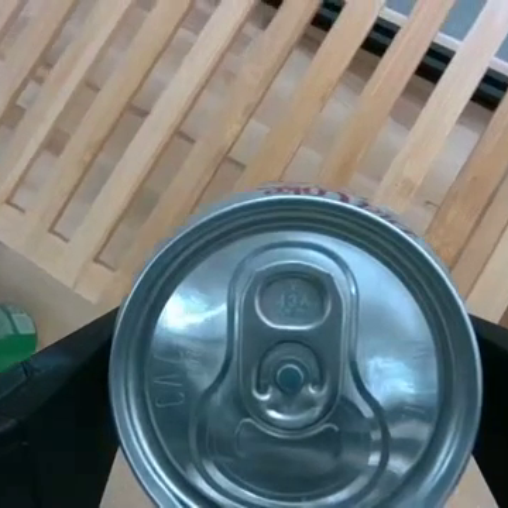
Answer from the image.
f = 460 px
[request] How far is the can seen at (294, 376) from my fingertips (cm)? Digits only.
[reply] 4.4
